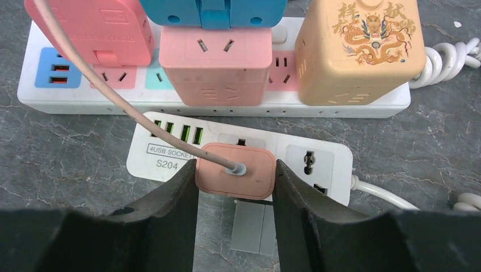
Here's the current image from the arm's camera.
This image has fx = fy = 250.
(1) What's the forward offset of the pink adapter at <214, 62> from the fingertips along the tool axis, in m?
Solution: 0.028 m along the approach axis.
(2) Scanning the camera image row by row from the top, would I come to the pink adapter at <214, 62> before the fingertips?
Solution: Yes.
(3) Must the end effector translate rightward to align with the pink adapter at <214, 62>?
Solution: no
